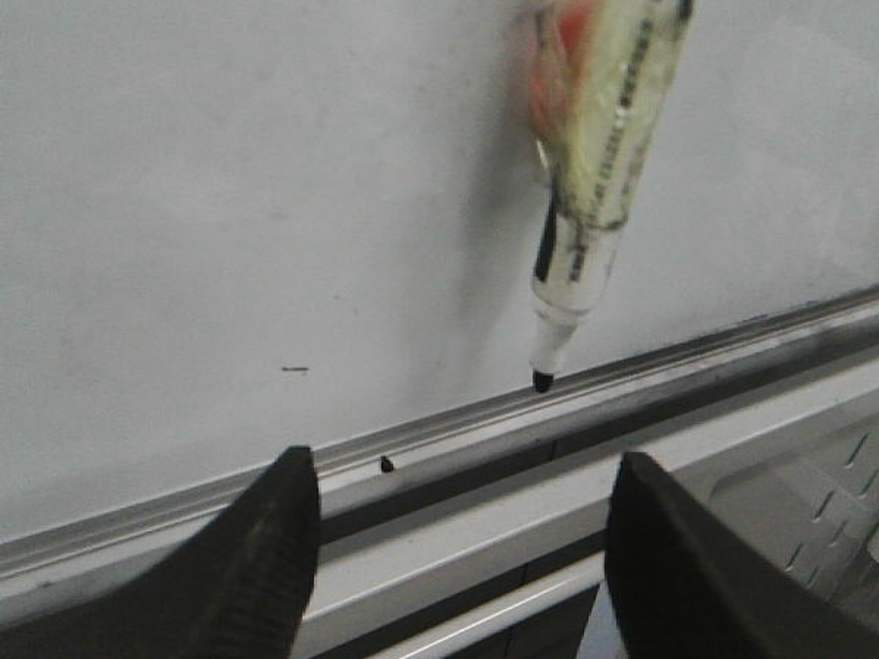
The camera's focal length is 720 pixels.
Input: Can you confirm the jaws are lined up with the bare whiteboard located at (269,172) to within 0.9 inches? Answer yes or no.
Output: No.
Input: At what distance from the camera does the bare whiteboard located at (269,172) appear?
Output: 4.7 inches.
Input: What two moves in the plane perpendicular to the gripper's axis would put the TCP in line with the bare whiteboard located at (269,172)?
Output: Left 1.3 inches, up 1.9 inches.
